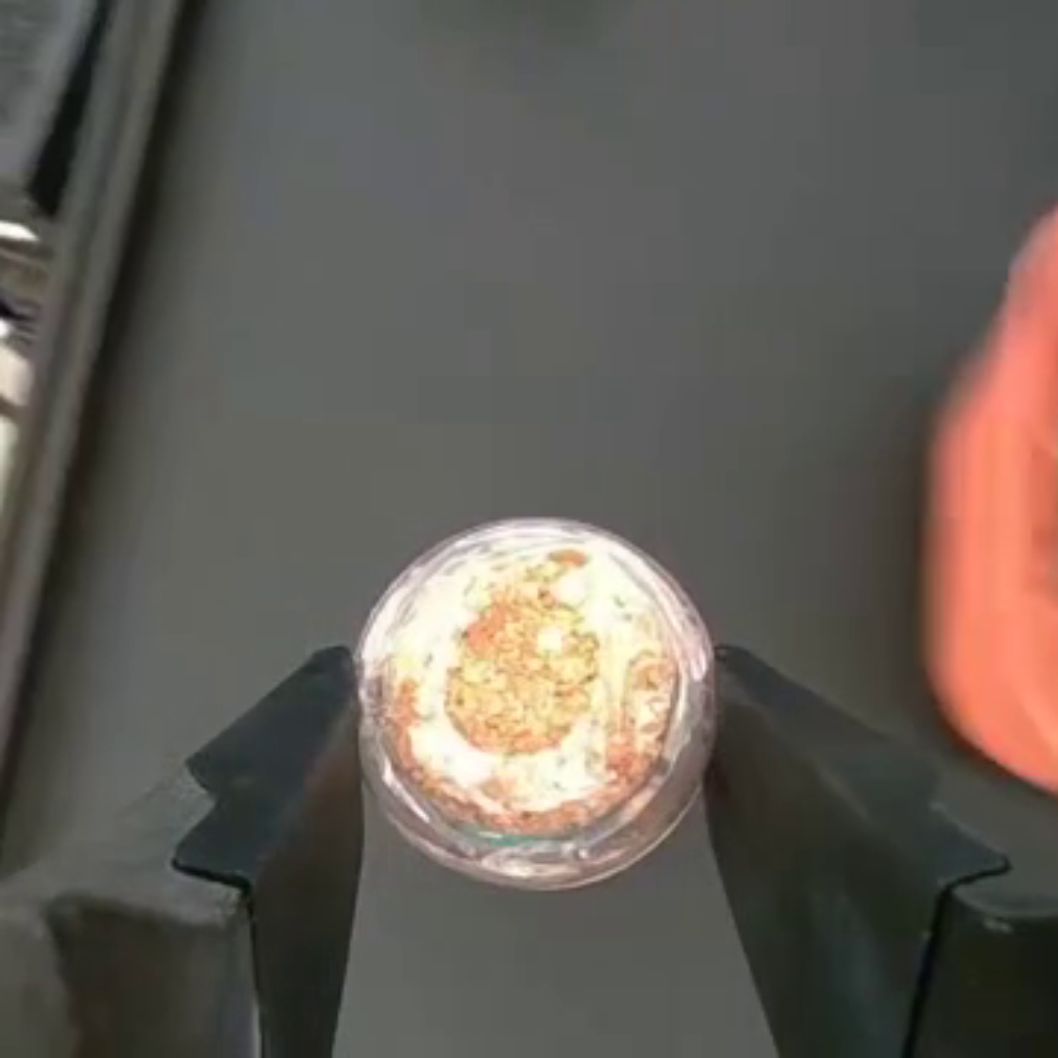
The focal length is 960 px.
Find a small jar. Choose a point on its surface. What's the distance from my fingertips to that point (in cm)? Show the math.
Where the fingertips would meet: at (540, 706), depth ≈ 11.0 cm
Small jar: at (539, 718), depth ≈ 9.1 cm
Ahead = object depth − fingertip depth = 9.1 − 11.0 = -1.9 cm
Right of the fingertips ≈ -0.2 cm
Down from the fingertips ≈ -0.2 cm
Total distance = √(ahead² + right² + down²) = √((-1.9)² + (-0.2)² + (-0.2)²) = 1.9 cm
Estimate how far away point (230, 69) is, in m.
0.34
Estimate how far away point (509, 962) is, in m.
0.26
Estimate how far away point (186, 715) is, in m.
0.28
